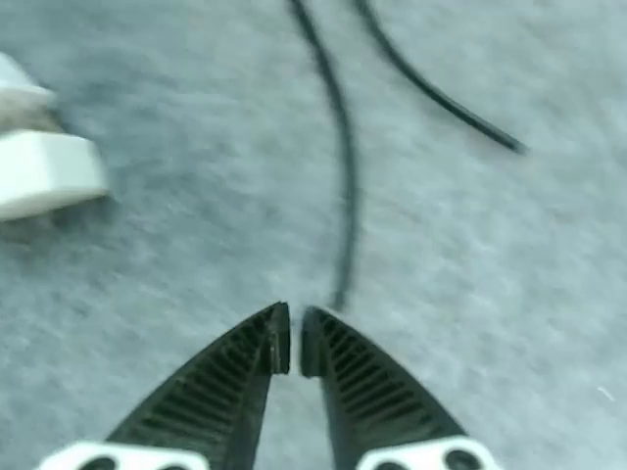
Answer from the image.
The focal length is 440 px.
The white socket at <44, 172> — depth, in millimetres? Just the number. 136
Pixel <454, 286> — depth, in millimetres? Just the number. 154
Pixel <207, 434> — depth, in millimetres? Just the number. 80
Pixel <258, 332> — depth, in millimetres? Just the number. 115
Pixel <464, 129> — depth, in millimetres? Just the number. 147
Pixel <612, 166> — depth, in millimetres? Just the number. 145
